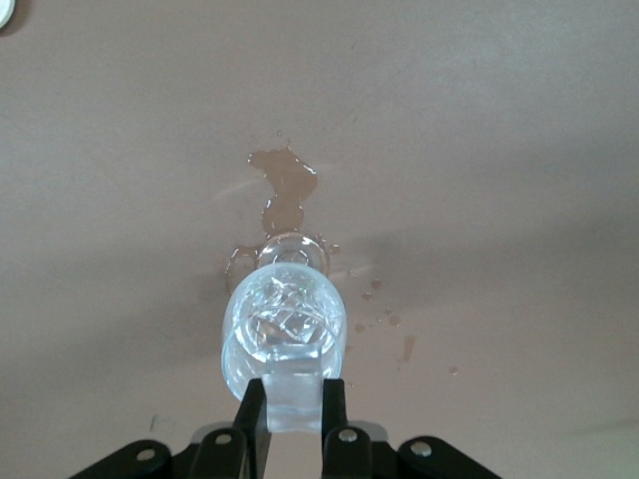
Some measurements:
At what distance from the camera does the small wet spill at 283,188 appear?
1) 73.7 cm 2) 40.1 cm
2) 40.1 cm
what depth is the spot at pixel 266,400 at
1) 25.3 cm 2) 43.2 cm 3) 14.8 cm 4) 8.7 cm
3) 14.8 cm
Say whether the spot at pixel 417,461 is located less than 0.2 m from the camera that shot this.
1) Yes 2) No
1) Yes
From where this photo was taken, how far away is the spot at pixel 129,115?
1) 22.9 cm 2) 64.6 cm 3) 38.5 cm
3) 38.5 cm
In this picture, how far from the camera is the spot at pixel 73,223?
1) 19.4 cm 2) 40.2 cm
2) 40.2 cm
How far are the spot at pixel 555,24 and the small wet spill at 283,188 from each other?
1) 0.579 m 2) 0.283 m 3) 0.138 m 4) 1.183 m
2) 0.283 m
